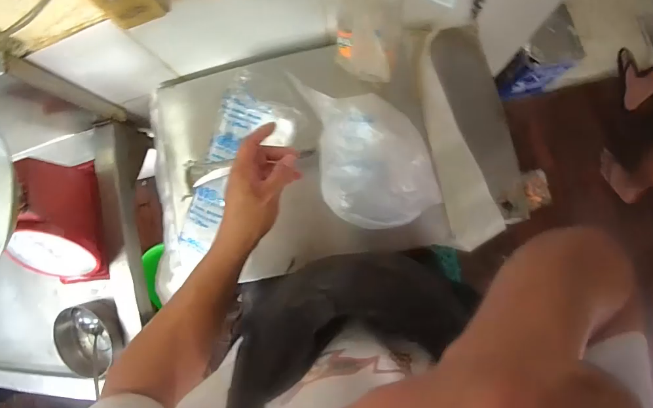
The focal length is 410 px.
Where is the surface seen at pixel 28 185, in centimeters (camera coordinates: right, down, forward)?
(-51.4, -2.0, 56.5)

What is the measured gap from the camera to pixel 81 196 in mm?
703

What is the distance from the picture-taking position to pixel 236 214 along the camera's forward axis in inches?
17.63

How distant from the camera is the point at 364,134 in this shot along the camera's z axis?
374 millimetres

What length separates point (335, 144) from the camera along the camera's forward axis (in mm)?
401

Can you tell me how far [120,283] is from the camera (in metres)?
0.74

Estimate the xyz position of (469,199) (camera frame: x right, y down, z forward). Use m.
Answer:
(0.271, -0.004, 0.735)

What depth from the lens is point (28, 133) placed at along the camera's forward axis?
76.5 centimetres

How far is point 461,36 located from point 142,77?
645 mm

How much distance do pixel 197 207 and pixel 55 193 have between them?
0.932 ft

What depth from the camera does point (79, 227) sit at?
674 mm

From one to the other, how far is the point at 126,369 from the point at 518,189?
724 mm

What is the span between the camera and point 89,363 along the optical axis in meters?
0.73

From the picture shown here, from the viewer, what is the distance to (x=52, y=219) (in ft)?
1.99

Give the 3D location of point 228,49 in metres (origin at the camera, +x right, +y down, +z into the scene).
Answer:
(-0.173, -0.277, 0.676)
